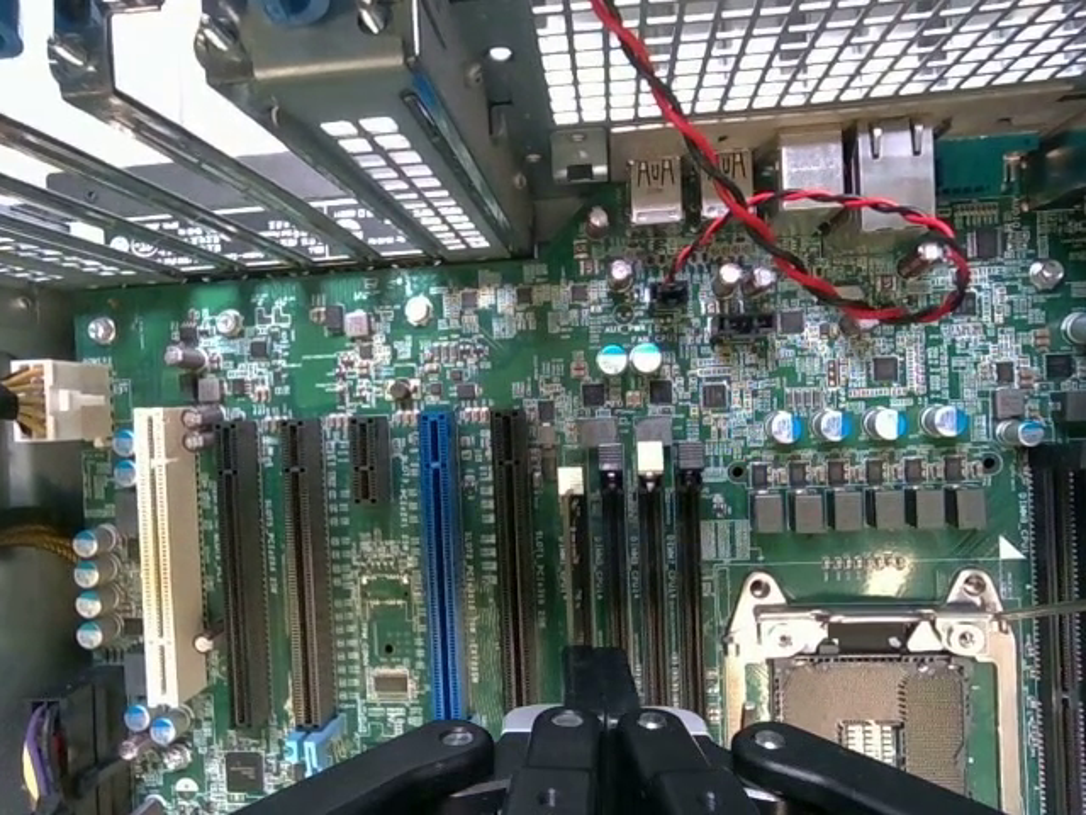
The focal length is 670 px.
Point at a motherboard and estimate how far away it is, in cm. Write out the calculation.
Pixel: (382, 488)
Opposite edges: (85, 500), (1059, 502)
Size in pixels = sqrt((1059 - 85)**2 + (502 - 500)**2) = 974 px
True size ~ 27.9 cm
Distance = focal length * true size / size in pixels = 670 * 27.9 / 974 = 19.2 cm
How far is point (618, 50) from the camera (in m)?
0.121
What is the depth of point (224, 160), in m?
0.114
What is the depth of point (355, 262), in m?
0.191
